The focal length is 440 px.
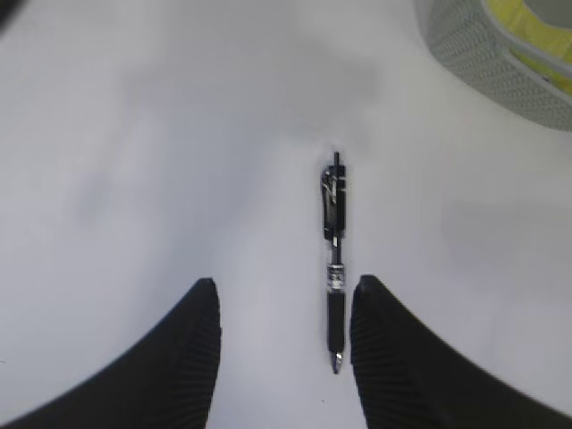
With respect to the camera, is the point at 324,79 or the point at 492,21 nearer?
the point at 492,21

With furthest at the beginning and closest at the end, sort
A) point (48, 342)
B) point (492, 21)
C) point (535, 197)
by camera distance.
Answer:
point (535, 197), point (48, 342), point (492, 21)

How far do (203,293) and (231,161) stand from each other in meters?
0.185

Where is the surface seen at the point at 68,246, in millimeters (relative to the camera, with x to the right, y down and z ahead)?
(-137, 30, 276)

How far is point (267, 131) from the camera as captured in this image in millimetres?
285

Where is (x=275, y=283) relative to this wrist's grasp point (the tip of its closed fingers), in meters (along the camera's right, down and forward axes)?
(-0.007, 0.031, 0.167)

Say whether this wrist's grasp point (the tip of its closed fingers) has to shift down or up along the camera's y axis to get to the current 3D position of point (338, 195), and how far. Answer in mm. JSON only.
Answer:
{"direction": "up", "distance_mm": 27}

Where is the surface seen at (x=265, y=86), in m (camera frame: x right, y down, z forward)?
(-0.014, -0.073, 0.285)

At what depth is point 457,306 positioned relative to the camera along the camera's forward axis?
0.300 m

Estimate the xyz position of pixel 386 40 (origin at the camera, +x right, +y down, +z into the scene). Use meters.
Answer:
(0.065, -0.104, 0.291)

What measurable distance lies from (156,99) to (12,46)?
9.2 centimetres

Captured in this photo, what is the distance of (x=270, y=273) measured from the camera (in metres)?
0.287

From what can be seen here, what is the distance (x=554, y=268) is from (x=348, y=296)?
5.73 inches

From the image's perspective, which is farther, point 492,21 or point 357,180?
point 357,180

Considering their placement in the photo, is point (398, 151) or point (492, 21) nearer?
point (492, 21)

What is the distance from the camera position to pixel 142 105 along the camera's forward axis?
0.278 meters

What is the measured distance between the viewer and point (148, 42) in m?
0.278

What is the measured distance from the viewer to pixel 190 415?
87 millimetres

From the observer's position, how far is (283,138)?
286 mm

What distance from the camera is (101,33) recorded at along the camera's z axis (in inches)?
10.86

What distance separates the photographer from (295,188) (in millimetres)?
288

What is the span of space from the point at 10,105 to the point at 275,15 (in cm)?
17.4

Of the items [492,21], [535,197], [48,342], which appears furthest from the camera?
[535,197]

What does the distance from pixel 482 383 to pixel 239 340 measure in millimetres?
234

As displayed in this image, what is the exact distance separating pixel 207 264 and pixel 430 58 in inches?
7.88

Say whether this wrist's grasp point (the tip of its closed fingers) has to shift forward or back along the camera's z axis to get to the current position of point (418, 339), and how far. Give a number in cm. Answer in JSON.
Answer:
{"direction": "back", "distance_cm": 3.6}

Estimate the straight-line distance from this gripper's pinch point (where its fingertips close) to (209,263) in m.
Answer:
0.171
